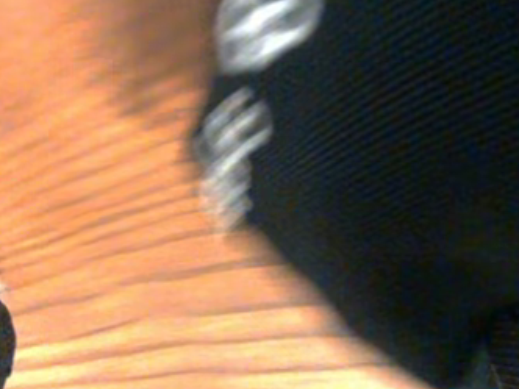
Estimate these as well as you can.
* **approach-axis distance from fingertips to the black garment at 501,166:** 8 mm
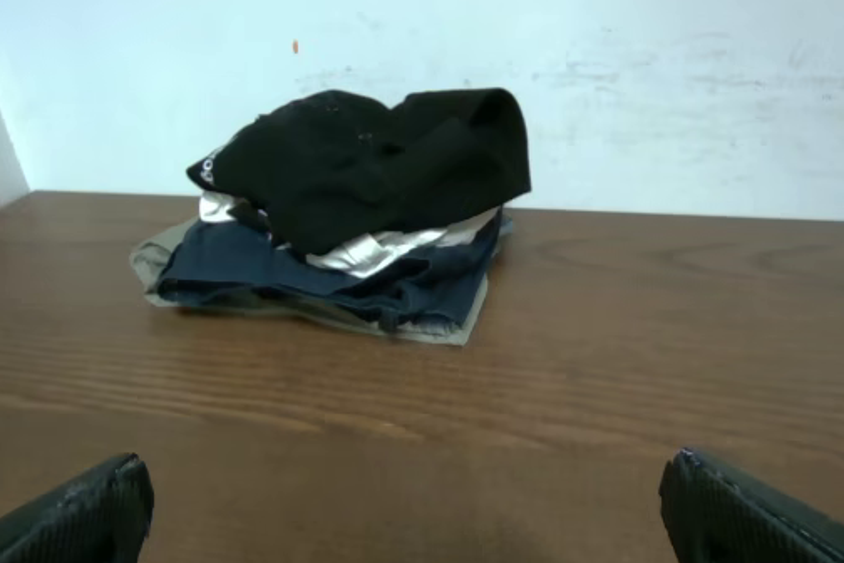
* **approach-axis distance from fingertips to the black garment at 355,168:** 306 mm
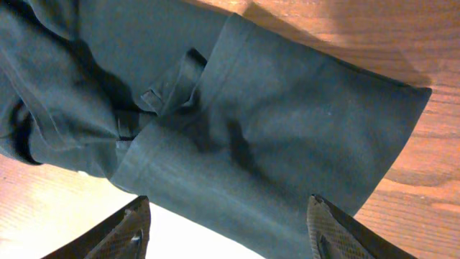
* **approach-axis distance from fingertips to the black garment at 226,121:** 107 mm
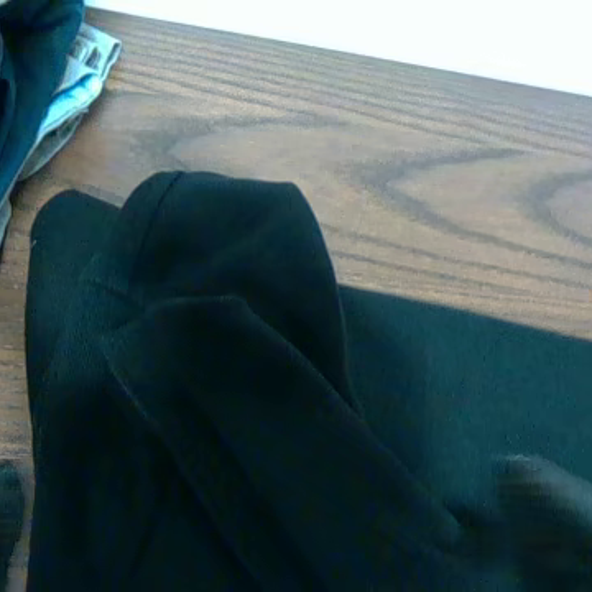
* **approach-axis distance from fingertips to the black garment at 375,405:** 104 mm
